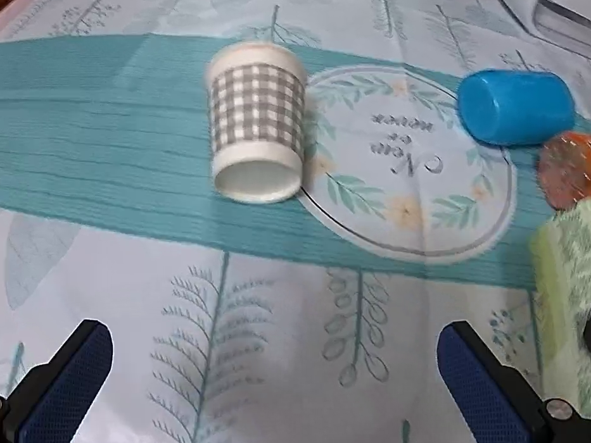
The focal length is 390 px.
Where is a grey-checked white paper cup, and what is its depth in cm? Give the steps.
Position in the image: (253, 81)
Edge pixels: (209, 122), (302, 122)
Span in the image = 302 - 209 = 93 px
Actual span ~ 5.5 cm
Distance = focal length * actual span / span in the image = 390 * 5.5 / 93 = 23.1 cm
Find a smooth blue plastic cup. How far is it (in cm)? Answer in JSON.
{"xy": [502, 106], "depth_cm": 25.7}
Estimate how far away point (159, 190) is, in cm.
25.4
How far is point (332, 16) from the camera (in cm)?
39.1
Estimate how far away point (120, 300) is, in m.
0.211
